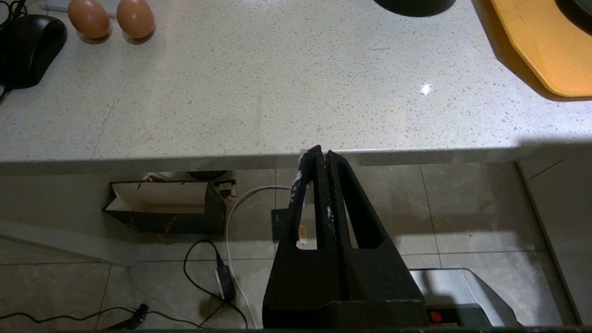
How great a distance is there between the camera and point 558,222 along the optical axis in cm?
101.4

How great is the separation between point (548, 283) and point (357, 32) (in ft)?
3.99

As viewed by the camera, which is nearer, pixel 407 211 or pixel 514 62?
pixel 514 62

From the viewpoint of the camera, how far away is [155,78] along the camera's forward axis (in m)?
0.39

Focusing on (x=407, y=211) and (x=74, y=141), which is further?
(x=407, y=211)

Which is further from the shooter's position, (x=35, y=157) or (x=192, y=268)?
(x=192, y=268)

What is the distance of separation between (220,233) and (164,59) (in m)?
0.88

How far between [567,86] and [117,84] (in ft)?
1.84

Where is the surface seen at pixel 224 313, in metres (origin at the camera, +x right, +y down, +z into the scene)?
(-0.255, 0.513, 1.062)

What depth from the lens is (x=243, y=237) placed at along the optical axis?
1.18 m

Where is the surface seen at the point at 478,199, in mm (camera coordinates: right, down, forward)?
(743, 125, 1219)

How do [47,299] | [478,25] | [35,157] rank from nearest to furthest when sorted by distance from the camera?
1. [35,157]
2. [478,25]
3. [47,299]

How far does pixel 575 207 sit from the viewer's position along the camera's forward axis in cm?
94.7

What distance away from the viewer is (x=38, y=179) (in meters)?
0.75

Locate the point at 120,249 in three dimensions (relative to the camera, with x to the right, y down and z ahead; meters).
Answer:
(-0.620, 0.289, 1.062)

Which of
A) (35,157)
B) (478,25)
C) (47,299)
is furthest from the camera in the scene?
(47,299)

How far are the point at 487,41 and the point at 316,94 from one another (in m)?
0.25

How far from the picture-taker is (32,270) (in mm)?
1149

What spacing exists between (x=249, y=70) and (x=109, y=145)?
19.0 cm

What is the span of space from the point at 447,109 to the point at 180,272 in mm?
1081

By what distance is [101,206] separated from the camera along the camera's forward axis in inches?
37.68

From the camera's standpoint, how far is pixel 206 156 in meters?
0.34

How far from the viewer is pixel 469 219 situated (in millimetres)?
1186
